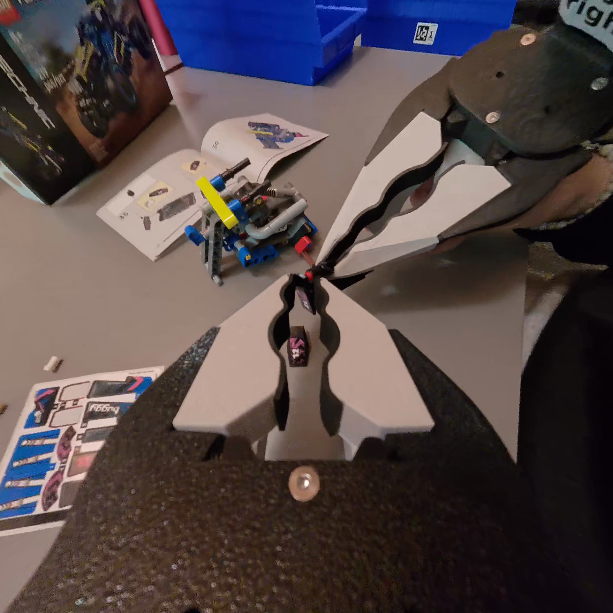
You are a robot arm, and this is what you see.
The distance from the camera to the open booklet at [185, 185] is 257 mm.
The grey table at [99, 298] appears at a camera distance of 205 mm.
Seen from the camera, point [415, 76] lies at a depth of 423 mm.
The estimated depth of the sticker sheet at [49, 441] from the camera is 152 mm.
